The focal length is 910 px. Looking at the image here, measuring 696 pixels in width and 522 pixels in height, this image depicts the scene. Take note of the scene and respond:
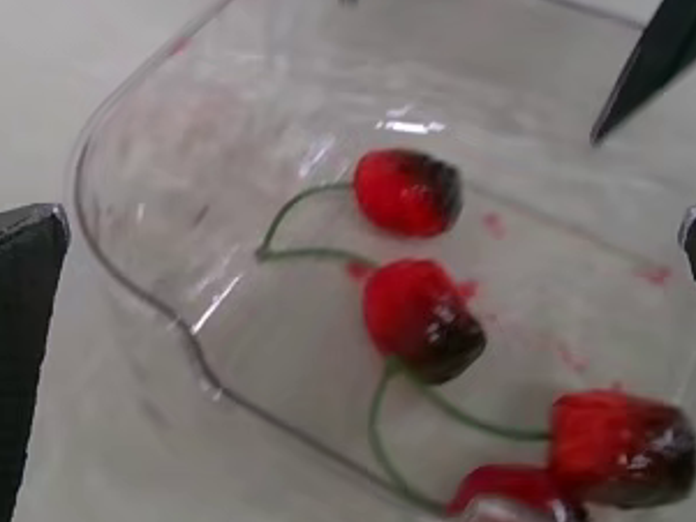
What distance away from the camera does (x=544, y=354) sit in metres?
0.243

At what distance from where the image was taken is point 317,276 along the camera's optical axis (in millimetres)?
251

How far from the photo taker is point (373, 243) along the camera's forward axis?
260 mm

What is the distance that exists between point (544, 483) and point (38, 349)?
147mm

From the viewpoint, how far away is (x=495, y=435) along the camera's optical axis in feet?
0.748

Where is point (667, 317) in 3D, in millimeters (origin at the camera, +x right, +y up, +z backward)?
(86, -15, -254)

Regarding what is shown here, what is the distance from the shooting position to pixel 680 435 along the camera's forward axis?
7.91 inches

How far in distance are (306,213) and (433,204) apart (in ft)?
0.121

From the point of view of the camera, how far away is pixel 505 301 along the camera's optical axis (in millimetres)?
252

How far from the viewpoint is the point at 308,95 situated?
28.6 centimetres

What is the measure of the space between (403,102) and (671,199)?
0.284 ft

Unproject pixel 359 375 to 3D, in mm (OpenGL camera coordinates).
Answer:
(3, -28, -234)

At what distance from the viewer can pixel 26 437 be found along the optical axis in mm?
86

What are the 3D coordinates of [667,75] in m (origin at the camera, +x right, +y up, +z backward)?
(0.075, 0.044, -0.215)

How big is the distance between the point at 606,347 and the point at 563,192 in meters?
0.053

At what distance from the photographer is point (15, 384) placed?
0.269 ft
